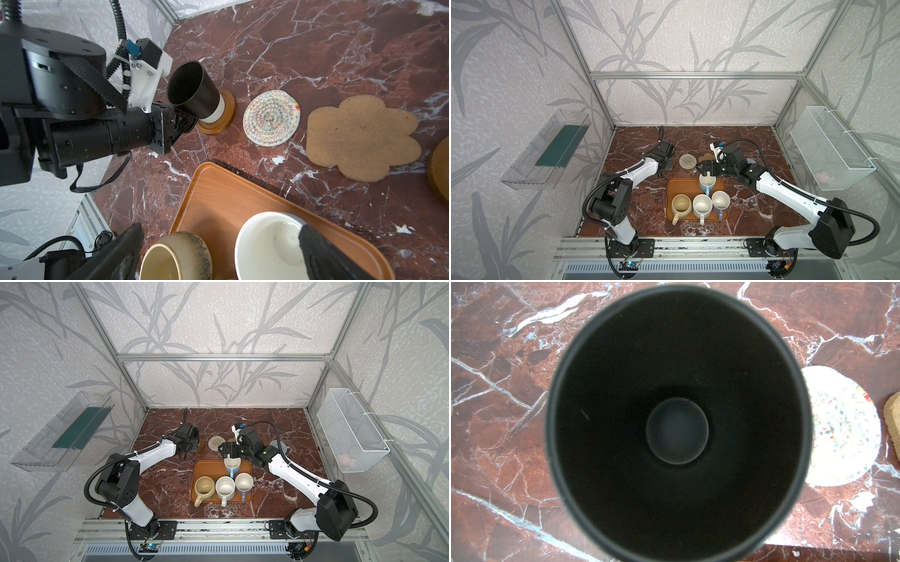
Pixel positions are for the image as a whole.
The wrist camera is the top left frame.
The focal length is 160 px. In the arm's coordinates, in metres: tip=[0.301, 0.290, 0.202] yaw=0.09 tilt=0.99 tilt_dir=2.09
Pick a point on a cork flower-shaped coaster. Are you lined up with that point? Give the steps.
Cork flower-shaped coaster: pixel (362, 138)
Spot straight below the gripper: (262, 223)
Offset right in the picture ≈ 0.122 m
Offset up in the picture ≈ 0.097 m
Picture right, in the arm's axes = (cos(yaw), sin(yaw)) = (cos(0.09), sin(0.09)) = (0.996, 0.090)
Picture up, in the arm's axes = (-sin(yaw), cos(yaw)) = (-0.090, 0.996)
Move = offset right × picture right + offset up × picture up = 0.122 × (0.996, 0.090) + 0.097 × (-0.090, 0.996) = (0.113, 0.108) m
New position = tip + move = (0.301, 0.290) + (0.113, 0.108) = (0.414, 0.398) m
Distance to move = √(0.113² + 0.108²) = 0.156 m
Lined up (within 0.02 m)? 0.156 ≥ 0.02, so no
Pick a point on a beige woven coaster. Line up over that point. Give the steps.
Beige woven coaster: pixel (270, 117)
Spot straight below the gripper: (262, 223)
Offset right in the picture ≈ 0.006 m
Offset up in the picture ≈ 0.163 m
Picture right, in the arm's axes = (cos(yaw), sin(yaw)) = (cos(0.09), sin(0.09)) = (0.996, 0.090)
Picture up, in the arm's axes = (-sin(yaw), cos(yaw)) = (-0.090, 0.996)
Move = offset right × picture right + offset up × picture up = 0.006 × (0.996, 0.090) + 0.163 × (-0.090, 0.996) = (-0.009, 0.163) m
New position = tip + move = (0.301, 0.290) + (-0.009, 0.163) = (0.292, 0.453) m
Distance to move = √((-0.009)² + 0.163²) = 0.163 m
Lined up to begin with (within 0.02 m)? 0.163 ≥ 0.02, so no
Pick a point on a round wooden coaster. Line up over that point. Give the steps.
Round wooden coaster: pixel (219, 121)
Spot straight below the gripper: (262, 223)
Offset right in the picture ≈ -0.102 m
Offset up in the picture ≈ 0.184 m
Picture right, in the arm's axes = (cos(yaw), sin(yaw)) = (cos(0.09), sin(0.09)) = (0.996, 0.090)
Picture up, in the arm's axes = (-sin(yaw), cos(yaw)) = (-0.090, 0.996)
Move = offset right × picture right + offset up × picture up = -0.102 × (0.996, 0.090) + 0.184 × (-0.090, 0.996) = (-0.118, 0.174) m
New position = tip + move = (0.301, 0.290) + (-0.118, 0.174) = (0.183, 0.464) m
Distance to move = √((-0.118)² + 0.174²) = 0.210 m
Lined up to begin with (within 0.02 m)? 0.210 ≥ 0.02, so no
